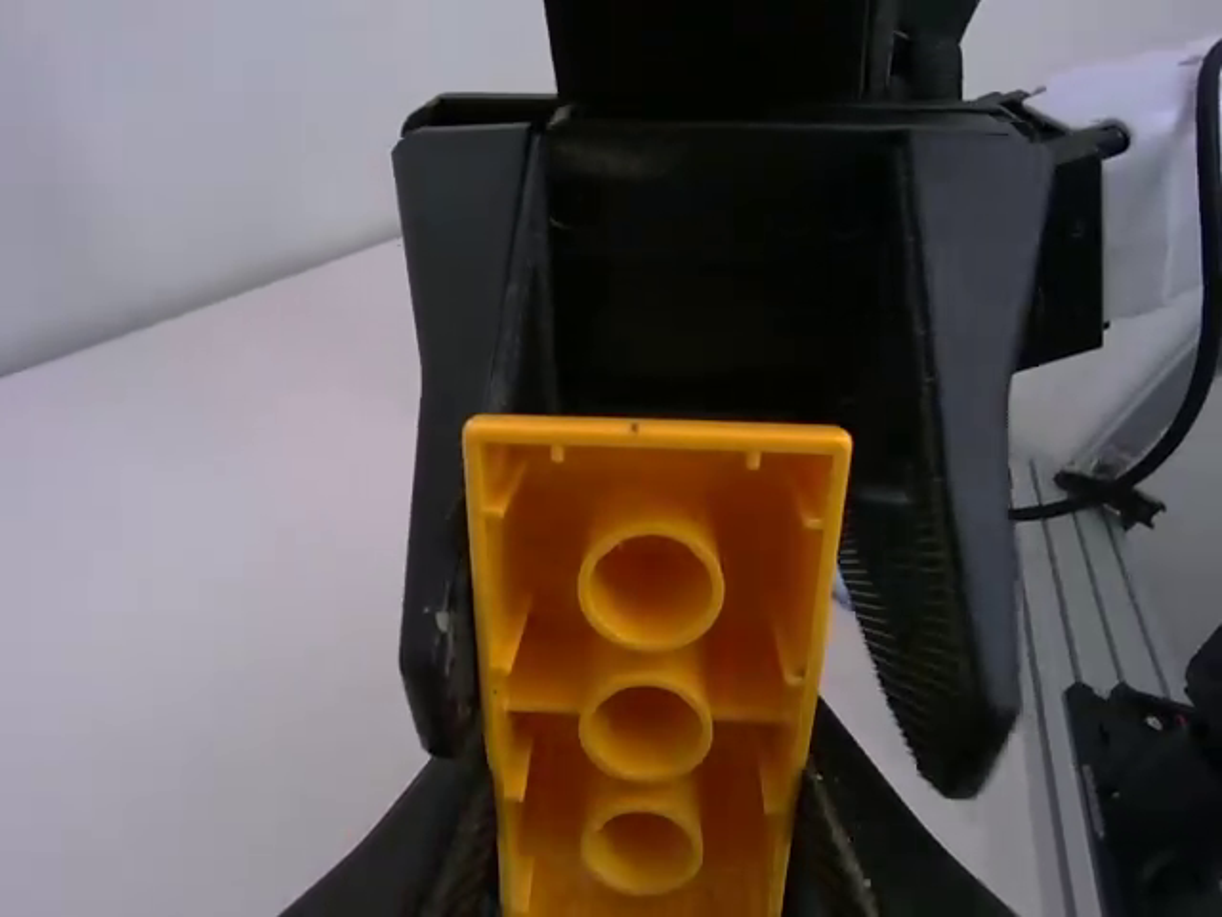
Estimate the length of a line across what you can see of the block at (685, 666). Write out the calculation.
Physical span: about 3.2 cm
Endpoints: (478, 666), (821, 666)
Apparent span = 821 - 478 = 343 px
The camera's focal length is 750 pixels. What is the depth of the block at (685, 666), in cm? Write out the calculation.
Depth = focal length * physical span / apparent span = 750 * 3.2 / 343 = 7.0 cm
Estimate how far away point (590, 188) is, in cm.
11.4
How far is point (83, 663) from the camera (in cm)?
32.4
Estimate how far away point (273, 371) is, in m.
0.518
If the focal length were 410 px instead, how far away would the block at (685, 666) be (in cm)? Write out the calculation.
Depth = focal length * physical span / apparent span = 410 * 3.2 / 343 = 3.8 cm
